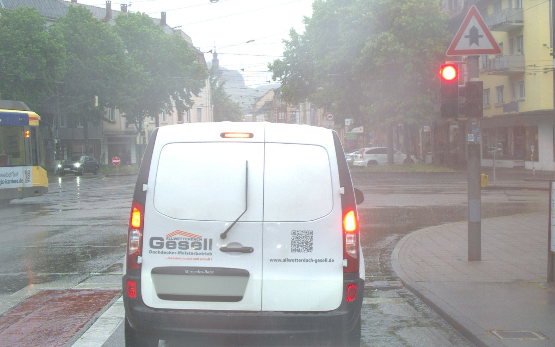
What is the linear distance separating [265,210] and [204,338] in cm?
96

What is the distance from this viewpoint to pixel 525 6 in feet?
38.3

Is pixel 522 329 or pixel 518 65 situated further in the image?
pixel 518 65

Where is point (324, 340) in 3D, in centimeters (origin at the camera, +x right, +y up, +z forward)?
(33, -116, 676)

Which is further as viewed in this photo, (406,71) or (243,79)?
(406,71)

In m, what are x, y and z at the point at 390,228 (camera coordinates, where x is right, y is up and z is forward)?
(0.80, -0.41, 6.87)

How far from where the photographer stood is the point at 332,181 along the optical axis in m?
6.88

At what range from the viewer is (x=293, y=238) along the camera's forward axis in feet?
22.5

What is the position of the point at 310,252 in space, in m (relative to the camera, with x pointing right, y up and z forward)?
(0.24, -0.56, 6.86)

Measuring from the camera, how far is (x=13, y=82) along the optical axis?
77084 mm

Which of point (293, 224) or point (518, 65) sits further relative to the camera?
point (518, 65)

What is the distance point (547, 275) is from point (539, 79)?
3188 millimetres

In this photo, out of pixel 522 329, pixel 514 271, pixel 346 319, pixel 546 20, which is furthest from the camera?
pixel 514 271

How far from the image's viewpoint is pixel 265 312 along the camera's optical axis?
22.3 feet

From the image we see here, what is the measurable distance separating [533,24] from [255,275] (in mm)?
6308

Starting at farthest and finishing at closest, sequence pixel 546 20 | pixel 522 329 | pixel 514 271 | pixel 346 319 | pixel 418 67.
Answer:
pixel 418 67
pixel 514 271
pixel 546 20
pixel 522 329
pixel 346 319

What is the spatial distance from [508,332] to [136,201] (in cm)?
345

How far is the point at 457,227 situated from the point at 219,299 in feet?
47.0

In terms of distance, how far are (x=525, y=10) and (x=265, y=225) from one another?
611cm

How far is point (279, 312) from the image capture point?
6812mm

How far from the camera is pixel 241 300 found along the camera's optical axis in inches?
270

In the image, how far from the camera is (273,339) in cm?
676

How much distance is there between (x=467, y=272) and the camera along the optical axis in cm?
1384
